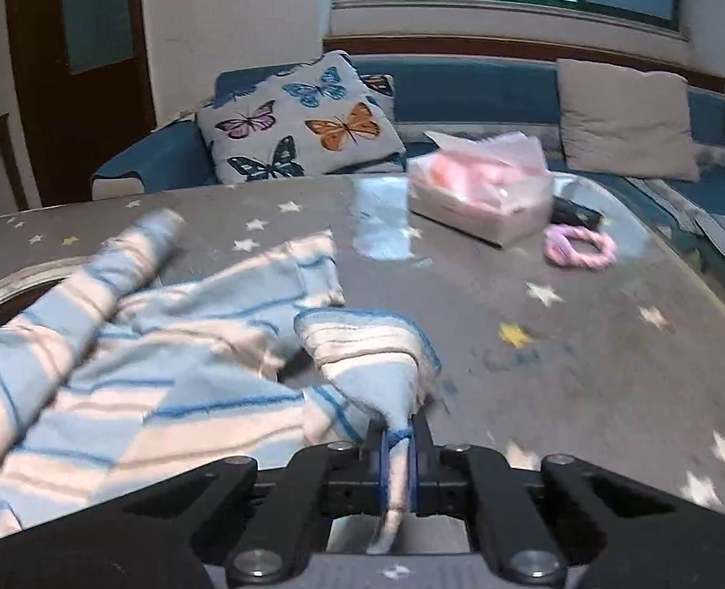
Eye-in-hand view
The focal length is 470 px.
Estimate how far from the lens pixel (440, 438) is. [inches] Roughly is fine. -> 9 in
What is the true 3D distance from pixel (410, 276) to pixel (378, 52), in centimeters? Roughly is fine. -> 188 cm
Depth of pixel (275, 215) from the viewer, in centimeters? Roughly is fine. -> 49 cm
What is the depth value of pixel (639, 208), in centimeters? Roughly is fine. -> 131 cm
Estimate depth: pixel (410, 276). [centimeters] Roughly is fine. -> 37 cm
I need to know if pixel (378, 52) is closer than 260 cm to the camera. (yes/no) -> yes
